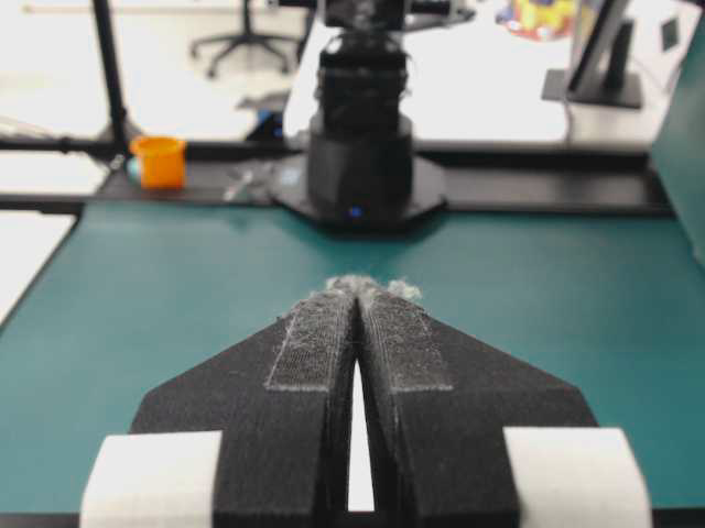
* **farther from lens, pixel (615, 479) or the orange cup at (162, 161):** the orange cup at (162, 161)
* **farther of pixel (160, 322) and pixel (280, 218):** pixel (280, 218)
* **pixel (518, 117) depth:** 111.3 cm
